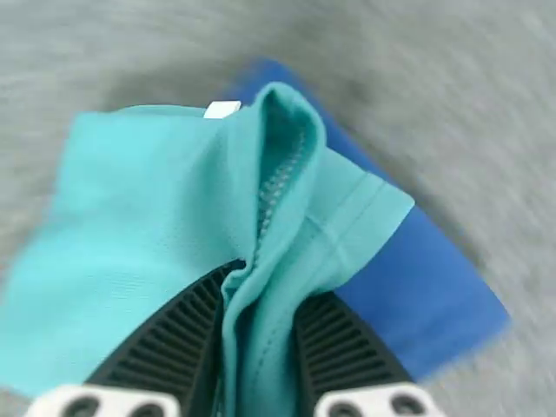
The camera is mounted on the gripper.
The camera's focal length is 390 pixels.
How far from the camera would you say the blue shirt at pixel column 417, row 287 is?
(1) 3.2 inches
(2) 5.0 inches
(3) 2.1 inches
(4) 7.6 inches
4
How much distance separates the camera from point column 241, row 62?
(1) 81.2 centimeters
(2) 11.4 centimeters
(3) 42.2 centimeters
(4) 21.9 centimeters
4
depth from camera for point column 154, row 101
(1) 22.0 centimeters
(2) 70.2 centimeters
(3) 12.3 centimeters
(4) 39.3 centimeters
1
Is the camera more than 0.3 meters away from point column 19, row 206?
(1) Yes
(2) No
2
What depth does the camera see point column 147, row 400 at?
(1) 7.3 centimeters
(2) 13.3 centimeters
1
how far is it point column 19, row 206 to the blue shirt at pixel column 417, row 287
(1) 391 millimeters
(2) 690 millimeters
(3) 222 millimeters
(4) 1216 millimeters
3
